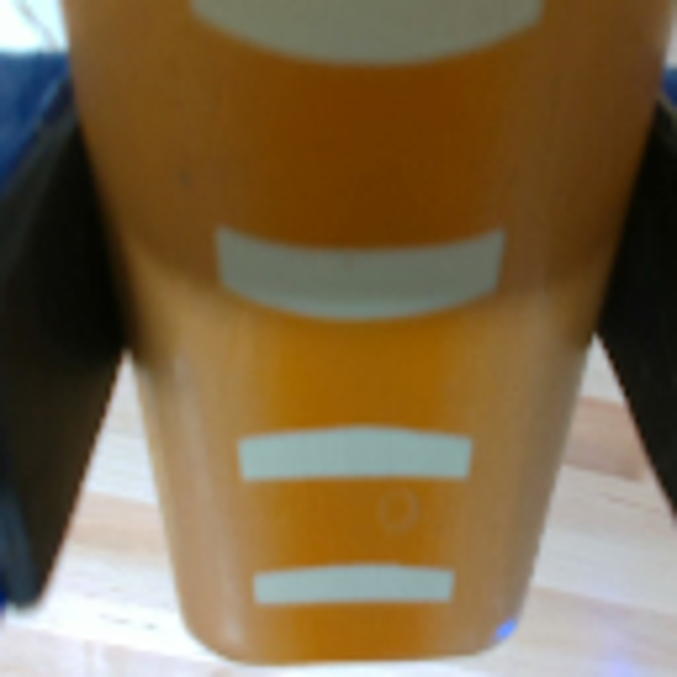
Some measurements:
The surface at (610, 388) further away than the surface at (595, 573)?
No
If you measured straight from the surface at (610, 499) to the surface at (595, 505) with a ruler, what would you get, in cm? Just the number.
0.8
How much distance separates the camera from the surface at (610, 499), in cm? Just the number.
34.8
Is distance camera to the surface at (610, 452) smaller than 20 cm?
No
